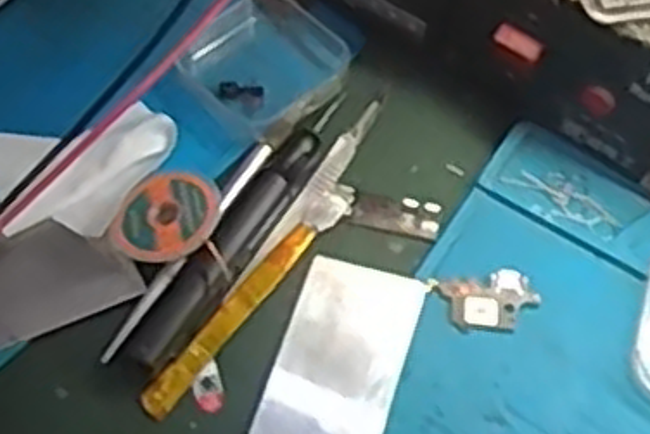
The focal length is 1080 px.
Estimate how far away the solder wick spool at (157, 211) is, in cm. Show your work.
Edges: (113, 217), (219, 217)
Real size parallel to the image plane: about 4.2 cm
Size in pixels = 219 - 113 = 106 px
Depth = focal length * real size / size in pixels = 1080 * 4.2 / 106 = 42.8 cm
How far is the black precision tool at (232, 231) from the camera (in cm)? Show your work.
Edges: (346, 94), (130, 357)
Real size parallel to the image plane: about 13.7 cm
Size in pixels = sqrt((346 - 130)^2 + (357 - 94)^2) = 340 px
Depth = focal length * real size / size in pixels = 1080 * 13.7 / 340 = 43.5 cm
